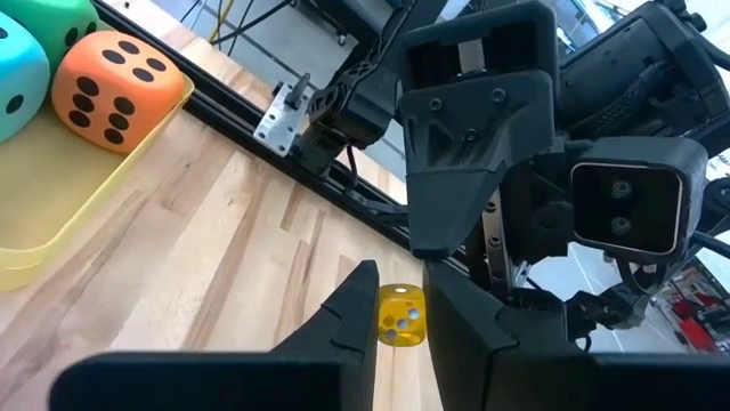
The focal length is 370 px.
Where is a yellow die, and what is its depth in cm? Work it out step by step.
Position in the image: (402, 298)
Opposite edges: (402, 284), (402, 346)
Size in pixels = 346 − 284 = 62 px
Real size ≈ 1.6 cm
Distance = focal length × real size / size in pixels = 370 × 1.6 / 62 = 9.5 cm
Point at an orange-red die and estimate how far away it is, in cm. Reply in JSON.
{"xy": [118, 89], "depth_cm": 30.9}
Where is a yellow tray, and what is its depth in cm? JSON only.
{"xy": [62, 175], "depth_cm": 31.0}
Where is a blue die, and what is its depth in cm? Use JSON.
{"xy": [24, 61], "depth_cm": 26.7}
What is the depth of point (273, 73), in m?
2.374
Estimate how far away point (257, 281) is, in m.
0.375
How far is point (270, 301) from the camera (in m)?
0.370
